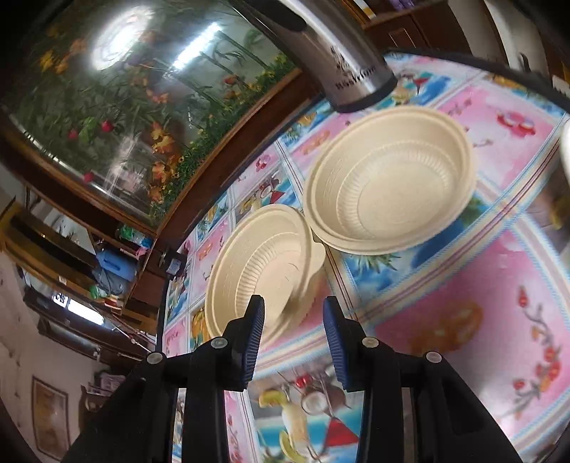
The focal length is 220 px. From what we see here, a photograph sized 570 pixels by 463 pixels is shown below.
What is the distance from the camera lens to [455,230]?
4.99 inches

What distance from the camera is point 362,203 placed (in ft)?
0.659

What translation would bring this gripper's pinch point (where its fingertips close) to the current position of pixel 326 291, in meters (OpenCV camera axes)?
(0.030, 0.003, 0.056)

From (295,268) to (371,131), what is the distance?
15.8 cm

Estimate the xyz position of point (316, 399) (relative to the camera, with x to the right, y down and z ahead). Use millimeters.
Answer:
(20, 122, 141)

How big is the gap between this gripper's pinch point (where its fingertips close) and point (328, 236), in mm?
54

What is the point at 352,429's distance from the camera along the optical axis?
110 mm

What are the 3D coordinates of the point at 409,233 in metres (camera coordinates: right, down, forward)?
(0.065, -0.007, 0.108)

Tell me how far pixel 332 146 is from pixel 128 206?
1.472 meters

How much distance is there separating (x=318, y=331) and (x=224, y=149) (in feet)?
3.500

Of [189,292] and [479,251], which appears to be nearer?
[479,251]

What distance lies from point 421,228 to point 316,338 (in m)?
0.119

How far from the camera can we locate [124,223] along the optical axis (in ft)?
3.717

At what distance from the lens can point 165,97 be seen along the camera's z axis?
2.592 ft

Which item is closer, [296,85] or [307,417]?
[307,417]

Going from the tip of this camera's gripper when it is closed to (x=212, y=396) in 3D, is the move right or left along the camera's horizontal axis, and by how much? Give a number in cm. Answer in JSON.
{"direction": "left", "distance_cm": 2.5}

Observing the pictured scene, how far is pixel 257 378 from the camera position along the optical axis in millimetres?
191

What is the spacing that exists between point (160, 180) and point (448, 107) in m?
1.336

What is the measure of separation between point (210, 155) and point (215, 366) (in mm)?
1164

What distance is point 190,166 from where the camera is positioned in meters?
1.080

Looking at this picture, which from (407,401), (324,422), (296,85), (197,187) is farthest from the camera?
(197,187)

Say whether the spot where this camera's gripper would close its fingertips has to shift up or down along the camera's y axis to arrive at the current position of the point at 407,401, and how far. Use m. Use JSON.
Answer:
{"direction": "down", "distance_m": 0.064}

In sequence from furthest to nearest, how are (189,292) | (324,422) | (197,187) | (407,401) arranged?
(197,187), (189,292), (324,422), (407,401)

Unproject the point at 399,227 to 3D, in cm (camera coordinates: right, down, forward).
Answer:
(8.8, -1.5, 16.3)

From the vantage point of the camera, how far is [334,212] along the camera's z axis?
0.617 ft

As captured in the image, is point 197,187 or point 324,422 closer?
point 324,422

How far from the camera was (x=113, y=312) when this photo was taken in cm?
153.3
